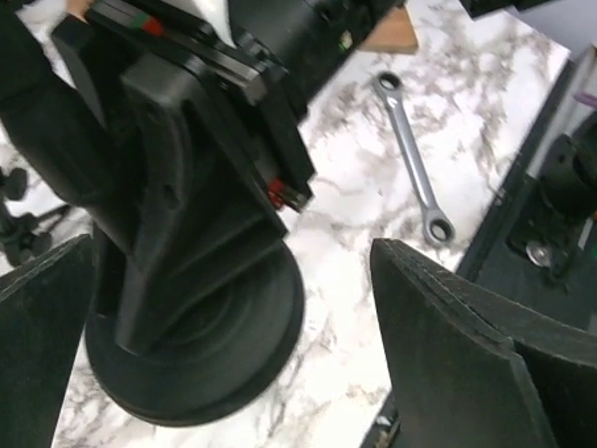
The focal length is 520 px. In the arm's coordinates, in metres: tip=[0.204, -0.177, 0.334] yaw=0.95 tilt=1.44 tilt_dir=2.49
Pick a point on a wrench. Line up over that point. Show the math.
Wrench: pixel (437, 230)
Where the gripper would land: (206, 340)
Error right in the picture ≈ 0.256 m
Error up in the picture ≈ 0.188 m
Picture right, in the arm's axes = (cos(yaw), sin(yaw)) = (cos(0.95), sin(0.95)) = (0.582, 0.813)
Picture up, in the arm's axes = (-sin(yaw), cos(yaw)) = (-0.813, 0.582)
Move = error right · picture right + error up · picture up = 0.256 · (0.582, 0.813) + 0.188 · (-0.813, 0.582) = (-0.004, 0.318) m
Goal = tip + move = (0.204, -0.177) + (-0.004, 0.318) = (0.200, 0.141) m
Distance to move = √((-0.004)² + 0.318²) = 0.318 m
Lined up before the move (within 0.02 m)? 0.318 ≥ 0.02, so no
